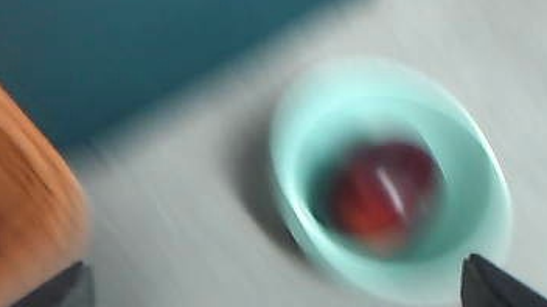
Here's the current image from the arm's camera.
Can you estimate how wide the red apple located at (387, 182) actually is in centimeters? ~4.8 cm.
In this picture, how far from the camera is the red apple located at (387, 182) in centimeters? ~35.1 cm.
